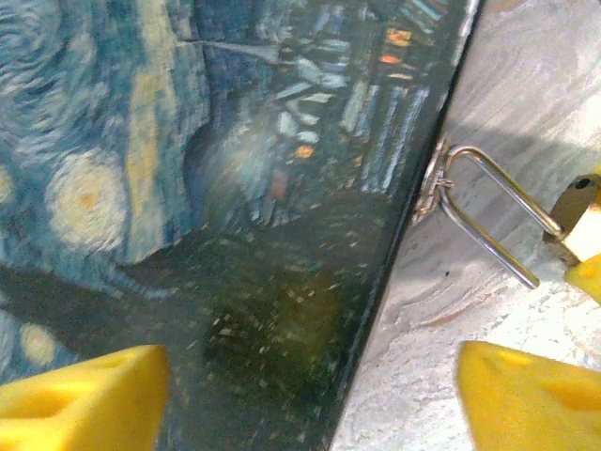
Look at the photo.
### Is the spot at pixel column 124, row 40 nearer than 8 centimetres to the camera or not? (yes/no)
no

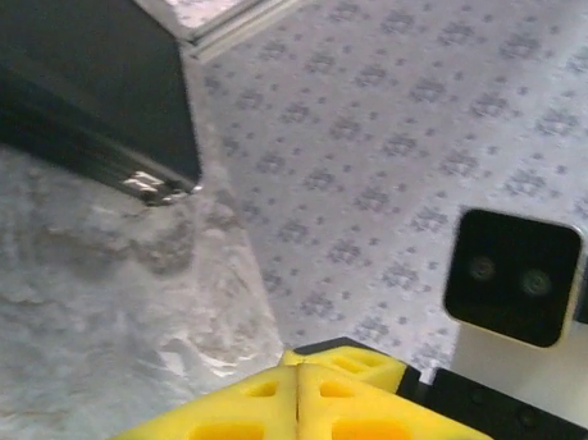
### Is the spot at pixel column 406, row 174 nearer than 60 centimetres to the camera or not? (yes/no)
no

